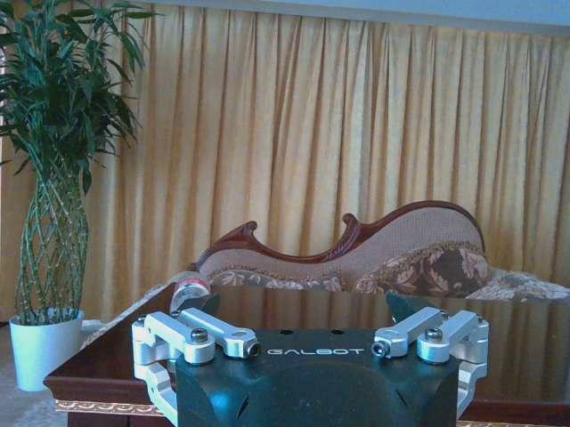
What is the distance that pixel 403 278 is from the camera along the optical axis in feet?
5.727

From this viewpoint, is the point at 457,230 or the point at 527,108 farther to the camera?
the point at 527,108

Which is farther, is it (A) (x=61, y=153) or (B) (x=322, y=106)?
(B) (x=322, y=106)

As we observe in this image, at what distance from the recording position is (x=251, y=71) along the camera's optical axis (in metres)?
2.481

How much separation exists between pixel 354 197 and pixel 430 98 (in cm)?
93.3

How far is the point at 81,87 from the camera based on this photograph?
1718 millimetres

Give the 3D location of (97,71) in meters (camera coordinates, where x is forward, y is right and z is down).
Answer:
(1.858, -1.013, -0.784)

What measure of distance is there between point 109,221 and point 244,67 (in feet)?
4.756

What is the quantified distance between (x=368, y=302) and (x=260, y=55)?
7.253 ft

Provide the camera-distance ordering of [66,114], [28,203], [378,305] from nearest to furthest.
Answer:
[378,305] → [66,114] → [28,203]

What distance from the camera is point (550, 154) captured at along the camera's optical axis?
102.25 inches

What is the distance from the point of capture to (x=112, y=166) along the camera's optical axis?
7.977ft

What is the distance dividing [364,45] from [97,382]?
2.633 m

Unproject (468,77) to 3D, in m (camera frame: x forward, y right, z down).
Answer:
(2.551, 1.333, -1.029)

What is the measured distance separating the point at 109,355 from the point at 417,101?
2.628 meters

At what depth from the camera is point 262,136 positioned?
2.485 m

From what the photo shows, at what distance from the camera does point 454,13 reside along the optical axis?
221.3cm

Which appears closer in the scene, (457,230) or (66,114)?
(66,114)

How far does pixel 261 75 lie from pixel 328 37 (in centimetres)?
54.9

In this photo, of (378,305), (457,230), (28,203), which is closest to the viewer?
(378,305)

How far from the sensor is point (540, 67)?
8.435 ft

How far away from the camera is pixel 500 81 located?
2561mm

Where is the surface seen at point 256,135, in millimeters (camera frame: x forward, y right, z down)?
(2496, -220, -587)
